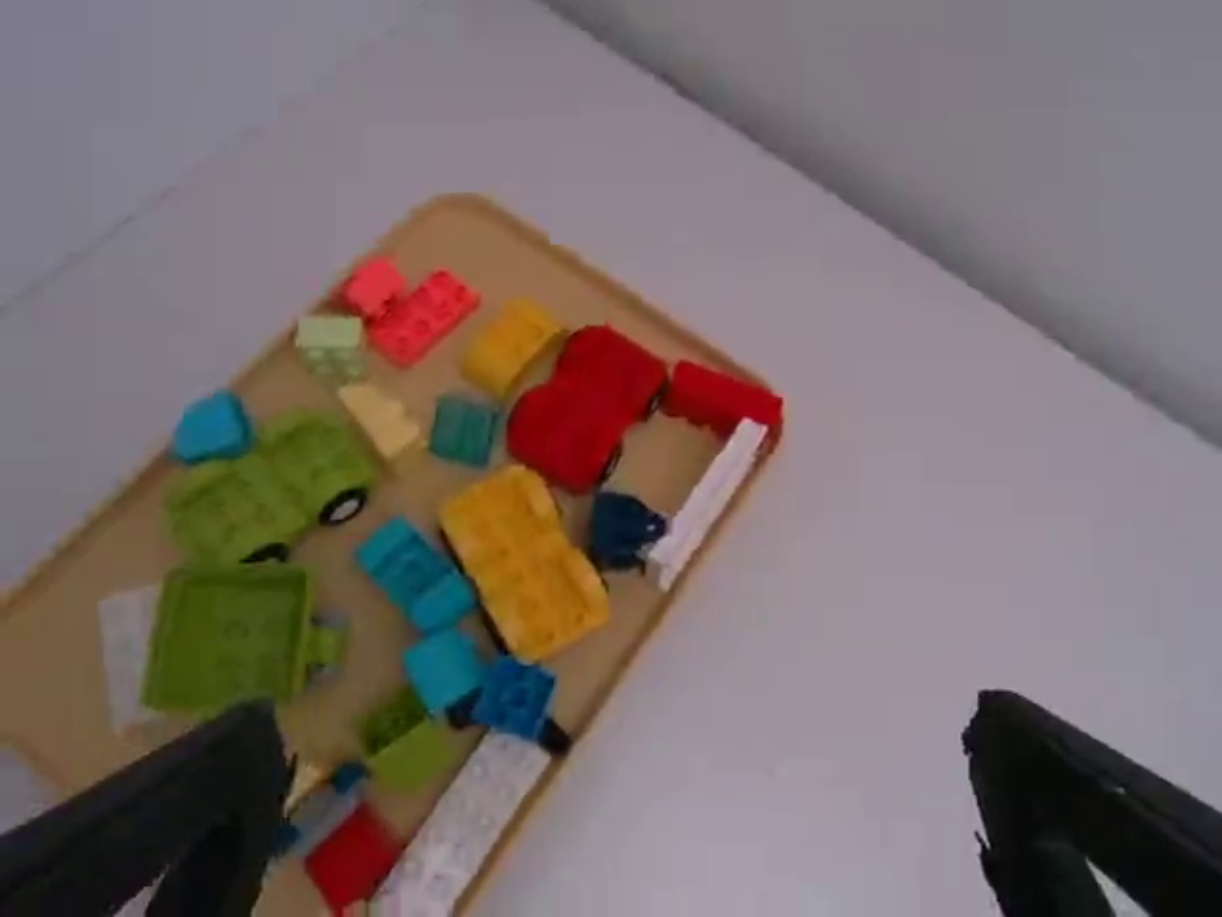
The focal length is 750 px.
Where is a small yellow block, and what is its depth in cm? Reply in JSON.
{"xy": [508, 344], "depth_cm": 42.7}
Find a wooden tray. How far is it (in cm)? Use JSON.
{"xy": [657, 463], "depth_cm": 43.2}
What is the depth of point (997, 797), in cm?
8.8
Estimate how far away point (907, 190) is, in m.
0.51
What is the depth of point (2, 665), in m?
0.35
